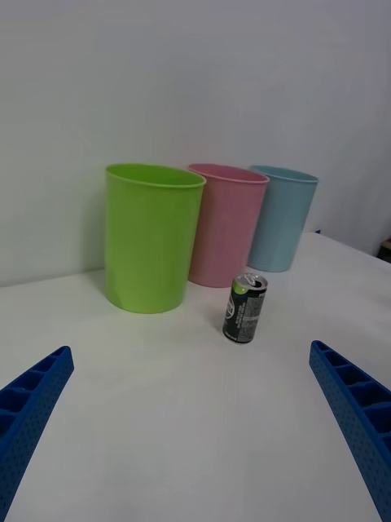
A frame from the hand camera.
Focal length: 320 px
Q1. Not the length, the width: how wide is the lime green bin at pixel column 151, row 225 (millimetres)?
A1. 136 mm

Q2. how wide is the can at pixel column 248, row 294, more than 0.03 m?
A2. yes

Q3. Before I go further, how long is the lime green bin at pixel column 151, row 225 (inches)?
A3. 10.1 in

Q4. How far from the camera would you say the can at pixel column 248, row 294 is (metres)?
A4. 0.444 m

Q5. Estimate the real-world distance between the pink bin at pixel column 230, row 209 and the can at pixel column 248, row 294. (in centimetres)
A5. 18.1 cm

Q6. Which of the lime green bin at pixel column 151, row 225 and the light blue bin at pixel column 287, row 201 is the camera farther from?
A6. the light blue bin

